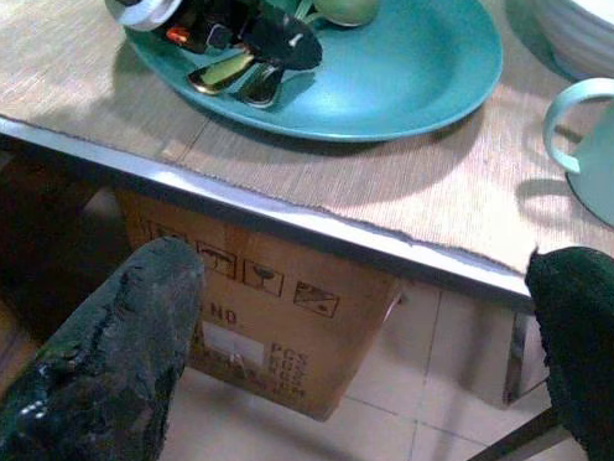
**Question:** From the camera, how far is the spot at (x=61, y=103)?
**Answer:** 0.280 meters

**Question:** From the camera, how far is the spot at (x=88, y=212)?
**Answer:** 0.978 meters

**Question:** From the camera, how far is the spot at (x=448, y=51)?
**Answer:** 0.324 meters

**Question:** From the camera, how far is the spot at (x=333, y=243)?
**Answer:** 0.252 meters

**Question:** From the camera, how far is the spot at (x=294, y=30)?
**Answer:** 0.273 meters

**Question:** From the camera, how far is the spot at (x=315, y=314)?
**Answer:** 0.576 meters

